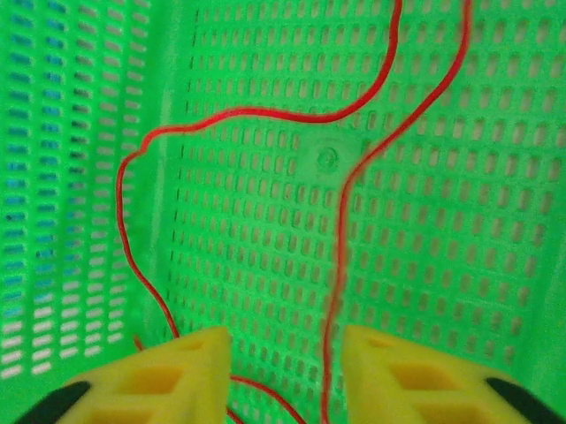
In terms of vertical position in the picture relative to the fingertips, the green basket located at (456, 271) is further up.
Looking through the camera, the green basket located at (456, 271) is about 0.135 metres away.
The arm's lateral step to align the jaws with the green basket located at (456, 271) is 0.068 metres right.
